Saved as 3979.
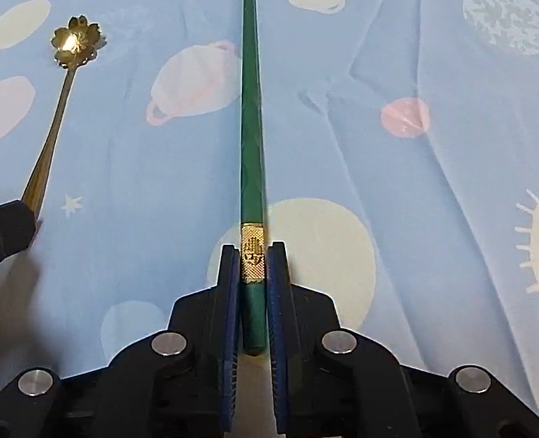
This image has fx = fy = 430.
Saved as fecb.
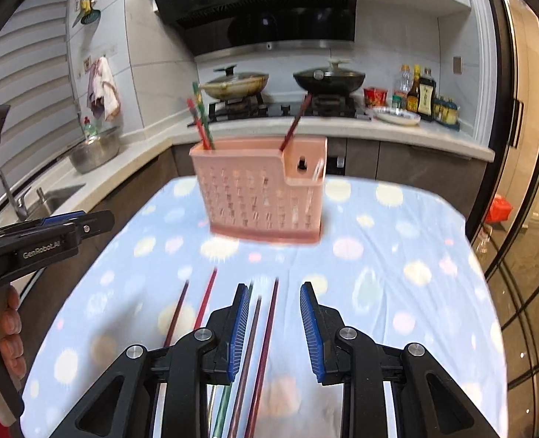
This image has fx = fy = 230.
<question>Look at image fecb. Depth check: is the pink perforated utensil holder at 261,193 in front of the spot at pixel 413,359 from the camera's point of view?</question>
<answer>Nope</answer>
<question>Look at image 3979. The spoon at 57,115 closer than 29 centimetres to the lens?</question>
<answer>Yep</answer>
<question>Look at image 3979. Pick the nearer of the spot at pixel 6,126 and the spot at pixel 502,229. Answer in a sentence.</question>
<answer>It's the spot at pixel 502,229.</answer>
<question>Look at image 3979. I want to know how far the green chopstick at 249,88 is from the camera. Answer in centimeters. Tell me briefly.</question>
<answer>Approximately 17 centimetres.</answer>
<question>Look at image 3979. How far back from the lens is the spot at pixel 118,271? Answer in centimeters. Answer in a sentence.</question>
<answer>It's about 14 centimetres away.</answer>
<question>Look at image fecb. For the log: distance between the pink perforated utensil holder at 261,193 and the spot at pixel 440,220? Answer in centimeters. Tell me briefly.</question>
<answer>Somewhere around 35 centimetres.</answer>
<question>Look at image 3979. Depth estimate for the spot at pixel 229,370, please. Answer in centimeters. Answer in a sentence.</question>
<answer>Its depth is about 8 centimetres.</answer>
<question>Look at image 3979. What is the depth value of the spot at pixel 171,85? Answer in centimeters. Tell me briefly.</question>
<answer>About 18 centimetres from the camera.</answer>
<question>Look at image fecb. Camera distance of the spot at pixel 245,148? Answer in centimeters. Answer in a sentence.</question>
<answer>It's roughly 34 centimetres from the lens.</answer>
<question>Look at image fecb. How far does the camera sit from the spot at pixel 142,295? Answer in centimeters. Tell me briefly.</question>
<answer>Roughly 28 centimetres.</answer>
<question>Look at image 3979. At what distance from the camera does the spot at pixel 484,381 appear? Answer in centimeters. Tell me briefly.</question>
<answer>7 centimetres or so.</answer>
